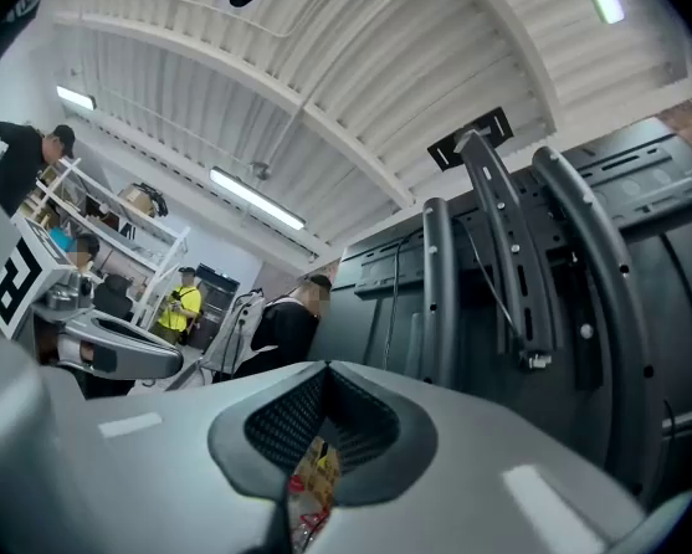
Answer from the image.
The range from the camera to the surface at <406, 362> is 0.32 m.
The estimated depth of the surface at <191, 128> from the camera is 1.35 m.
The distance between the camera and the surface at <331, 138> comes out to 1.27 m.
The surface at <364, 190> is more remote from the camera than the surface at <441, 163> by 1.35 m.
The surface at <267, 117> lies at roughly 1.30 m from the camera.
